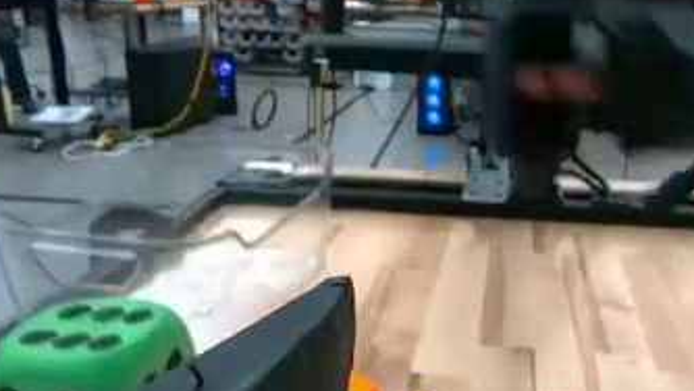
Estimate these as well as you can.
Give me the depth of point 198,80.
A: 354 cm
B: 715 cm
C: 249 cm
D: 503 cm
D
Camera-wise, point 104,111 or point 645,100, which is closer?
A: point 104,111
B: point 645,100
B
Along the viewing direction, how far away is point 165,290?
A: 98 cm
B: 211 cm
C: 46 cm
C
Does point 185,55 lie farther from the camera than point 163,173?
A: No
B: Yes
B
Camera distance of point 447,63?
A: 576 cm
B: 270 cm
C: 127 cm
C
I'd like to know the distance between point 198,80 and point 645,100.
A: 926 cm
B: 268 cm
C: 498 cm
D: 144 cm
C
